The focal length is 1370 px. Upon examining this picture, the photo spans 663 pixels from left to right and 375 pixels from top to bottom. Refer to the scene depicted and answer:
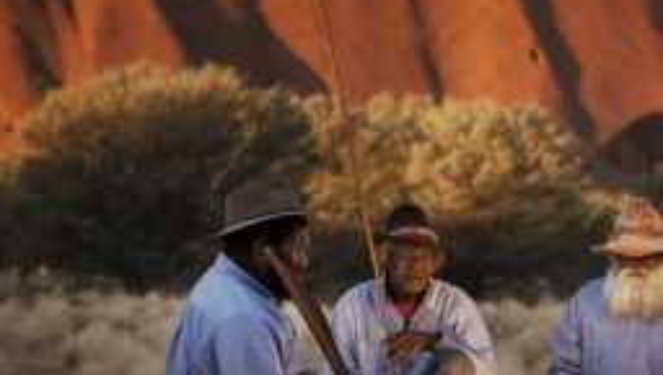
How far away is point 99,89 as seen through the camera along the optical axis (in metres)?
27.9

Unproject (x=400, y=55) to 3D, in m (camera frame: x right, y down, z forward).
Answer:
(2.13, -4.11, 42.50)

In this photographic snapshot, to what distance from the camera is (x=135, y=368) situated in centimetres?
1258

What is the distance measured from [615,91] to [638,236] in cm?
3753

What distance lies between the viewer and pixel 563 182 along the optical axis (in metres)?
26.0

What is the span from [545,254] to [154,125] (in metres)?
7.62

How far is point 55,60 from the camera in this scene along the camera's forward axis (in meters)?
39.6

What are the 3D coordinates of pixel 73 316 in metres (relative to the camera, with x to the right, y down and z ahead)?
(-3.14, 1.58, 17.39)

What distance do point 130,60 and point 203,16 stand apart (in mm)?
3117

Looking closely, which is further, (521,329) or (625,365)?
(521,329)

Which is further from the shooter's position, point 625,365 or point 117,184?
point 117,184

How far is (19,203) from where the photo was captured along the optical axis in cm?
2607

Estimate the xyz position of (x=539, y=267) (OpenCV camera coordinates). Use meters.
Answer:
(3.82, 1.48, 24.96)

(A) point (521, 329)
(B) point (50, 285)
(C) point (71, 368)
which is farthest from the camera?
(B) point (50, 285)

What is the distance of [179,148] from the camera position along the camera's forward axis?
84.7 ft

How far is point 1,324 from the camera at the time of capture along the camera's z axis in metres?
15.7

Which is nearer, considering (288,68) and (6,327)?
(6,327)

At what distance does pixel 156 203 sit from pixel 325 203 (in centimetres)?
300

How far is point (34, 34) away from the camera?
39.8 m

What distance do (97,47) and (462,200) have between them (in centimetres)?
1745

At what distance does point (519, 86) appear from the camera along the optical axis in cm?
4213

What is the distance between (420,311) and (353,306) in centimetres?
35

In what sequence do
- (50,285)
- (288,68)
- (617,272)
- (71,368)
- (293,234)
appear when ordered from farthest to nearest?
(288,68) > (50,285) > (71,368) > (617,272) > (293,234)
